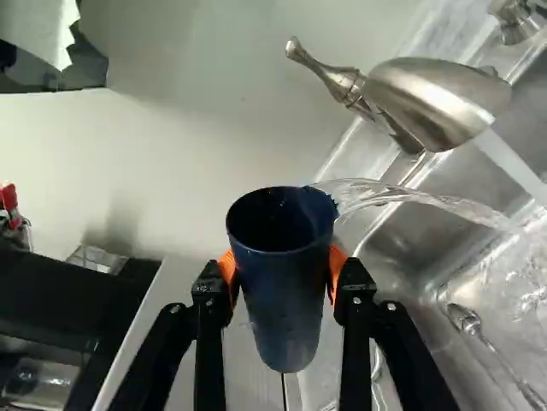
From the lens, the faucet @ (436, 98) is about 124 millimeters away.
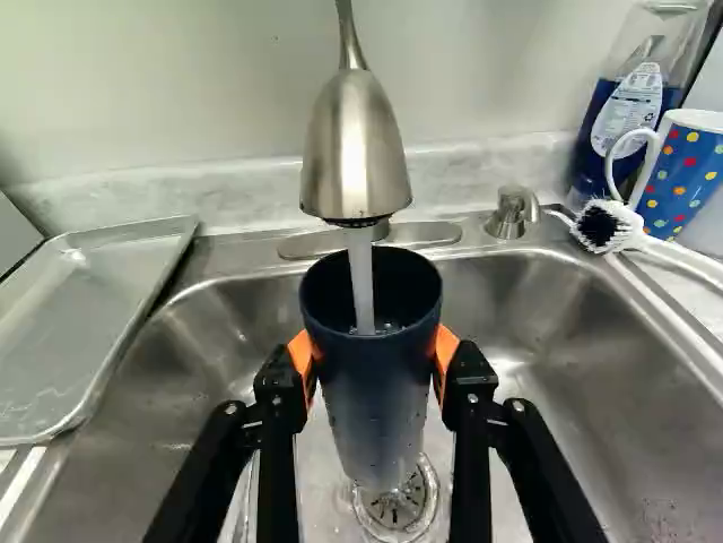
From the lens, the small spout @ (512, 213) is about 355 millimeters away.
